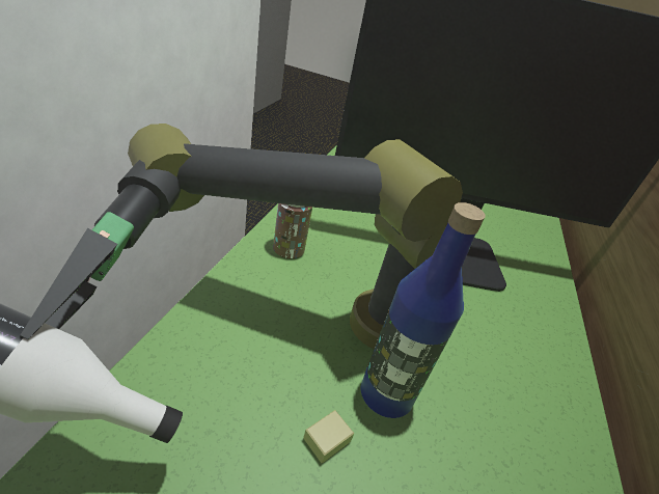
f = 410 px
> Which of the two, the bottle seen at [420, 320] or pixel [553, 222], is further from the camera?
pixel [553, 222]
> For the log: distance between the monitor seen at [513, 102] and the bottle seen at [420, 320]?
~0.436 m
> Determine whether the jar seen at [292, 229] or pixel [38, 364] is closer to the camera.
pixel [38, 364]
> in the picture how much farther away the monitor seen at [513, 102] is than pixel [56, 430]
~0.207 m
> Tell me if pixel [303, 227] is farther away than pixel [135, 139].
yes
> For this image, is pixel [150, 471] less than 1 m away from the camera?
yes
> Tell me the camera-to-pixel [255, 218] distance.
~2.247 m
